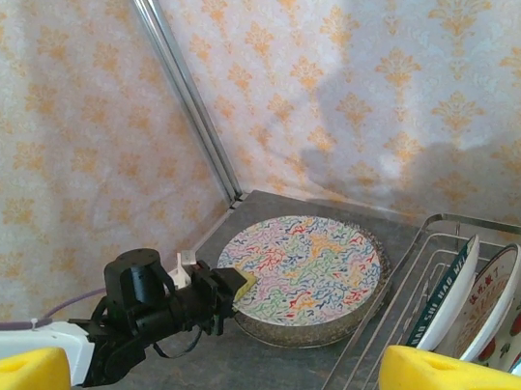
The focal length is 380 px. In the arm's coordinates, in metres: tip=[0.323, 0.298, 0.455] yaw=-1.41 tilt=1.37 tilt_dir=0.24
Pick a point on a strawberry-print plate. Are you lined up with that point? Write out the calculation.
Strawberry-print plate: pixel (504, 353)
Spot straight below the gripper: below the image
Offset right in the image ≈ 0.174 m
Offset up in the image ≈ 0.164 m
Image right, in the arm's axes = (cos(yaw), sin(yaw)) = (cos(-1.41), sin(-1.41)) = (0.160, -0.987)
Image up, in the arm's axes = (-sin(yaw), cos(yaw)) = (0.987, 0.160)
Move = offset right × image right + offset up × image up = 0.174 × (0.160, -0.987) + 0.164 × (0.987, 0.160) = (0.190, -0.145) m
Goal = tip + move = (0.323, 0.298) + (0.190, -0.145) = (0.513, 0.153) m
Length of the move = √(0.190² + (-0.145)²) = 0.239 m
Lined up (within 0.02 m)? 0.239 ≥ 0.02, so no
